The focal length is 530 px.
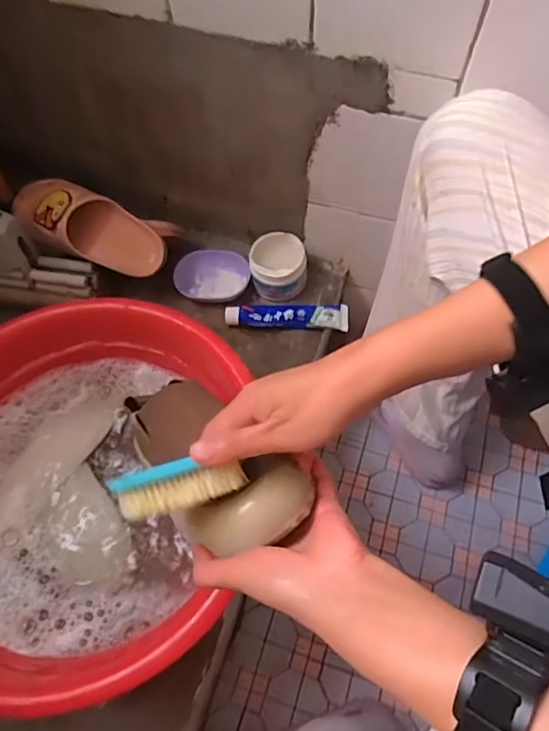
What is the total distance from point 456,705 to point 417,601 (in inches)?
2.22

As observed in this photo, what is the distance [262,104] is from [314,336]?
0.290 meters

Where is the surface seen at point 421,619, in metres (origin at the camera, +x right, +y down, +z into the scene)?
(0.086, 0.148, 0.309)

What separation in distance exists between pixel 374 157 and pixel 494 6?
0.616 feet

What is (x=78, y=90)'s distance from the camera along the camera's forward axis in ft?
2.110

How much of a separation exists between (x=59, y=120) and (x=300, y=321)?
0.413m

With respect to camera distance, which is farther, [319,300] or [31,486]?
[319,300]

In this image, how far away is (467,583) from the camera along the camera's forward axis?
732 mm

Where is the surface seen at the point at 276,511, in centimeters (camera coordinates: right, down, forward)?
(0.2, 10.8, 39.0)

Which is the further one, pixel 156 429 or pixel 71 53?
pixel 71 53

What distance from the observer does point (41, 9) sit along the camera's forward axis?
0.572 meters

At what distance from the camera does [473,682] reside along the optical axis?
0.274 m

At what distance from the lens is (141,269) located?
27.29 inches

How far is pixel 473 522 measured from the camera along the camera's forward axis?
771 mm

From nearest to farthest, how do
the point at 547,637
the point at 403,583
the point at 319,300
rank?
the point at 547,637 → the point at 403,583 → the point at 319,300

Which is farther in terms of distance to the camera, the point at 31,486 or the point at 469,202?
the point at 31,486

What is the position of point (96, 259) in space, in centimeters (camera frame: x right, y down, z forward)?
(-23.2, -13.8, 69.1)

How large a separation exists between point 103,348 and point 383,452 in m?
0.438

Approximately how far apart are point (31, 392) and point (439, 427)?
51.8cm

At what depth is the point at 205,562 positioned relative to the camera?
0.397 metres

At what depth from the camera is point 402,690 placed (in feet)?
0.992

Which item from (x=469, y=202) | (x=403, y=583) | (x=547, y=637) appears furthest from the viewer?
(x=469, y=202)

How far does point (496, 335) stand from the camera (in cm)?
33.1
